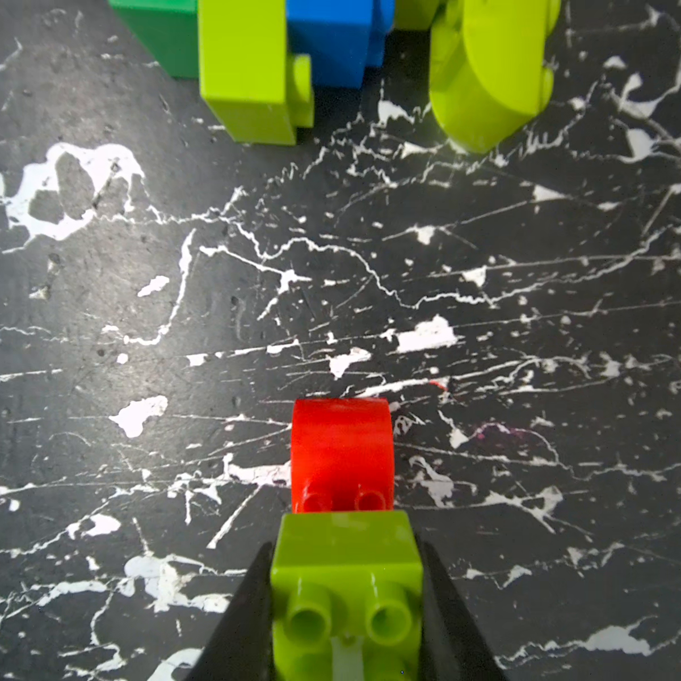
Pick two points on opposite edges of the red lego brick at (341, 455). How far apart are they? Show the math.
True size ≈ 2.9 cm
Edge pixels: (290, 456), (394, 454)
Size in the image = √((394 - 290)² + (456 - 454)²) = 104 px
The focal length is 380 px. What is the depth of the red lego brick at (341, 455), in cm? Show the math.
Distance = focal length · true size / size in the image = 380 · 2.9 / 104 = 10.6 cm
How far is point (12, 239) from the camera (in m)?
0.119
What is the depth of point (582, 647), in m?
0.155
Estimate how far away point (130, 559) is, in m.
0.139
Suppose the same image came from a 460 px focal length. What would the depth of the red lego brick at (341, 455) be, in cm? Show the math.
Distance = focal length · true size / size in the image = 460 · 2.9 / 104 = 12.8 cm
